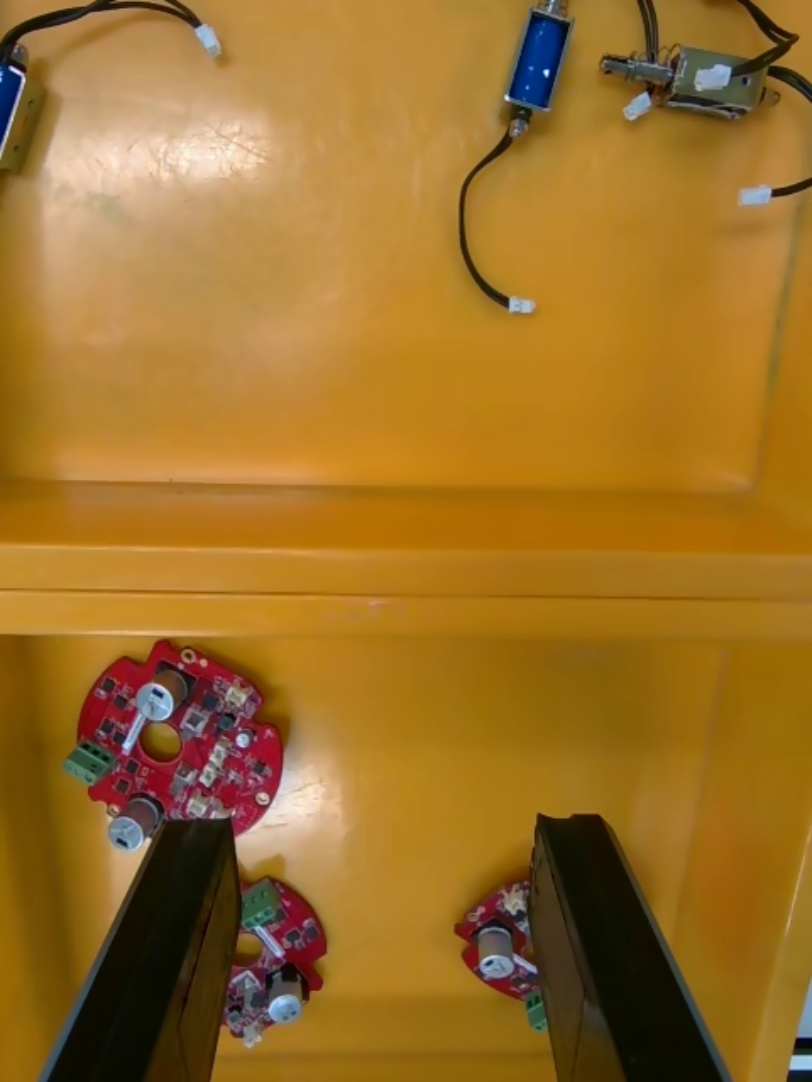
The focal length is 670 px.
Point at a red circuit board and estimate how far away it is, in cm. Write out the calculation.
Position in the image: (244, 786)
Endpoints: (79, 718), (281, 750)
Size in pixels = √((281 - 79)² + (750 - 718)²) = 205 px
Actual size ≈ 8.9 cm
Depth = focal length × actual size / size in pixels = 670 × 8.9 / 205 = 29.1 cm
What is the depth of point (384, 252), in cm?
24.0
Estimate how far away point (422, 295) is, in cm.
24.4
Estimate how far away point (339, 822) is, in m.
0.31
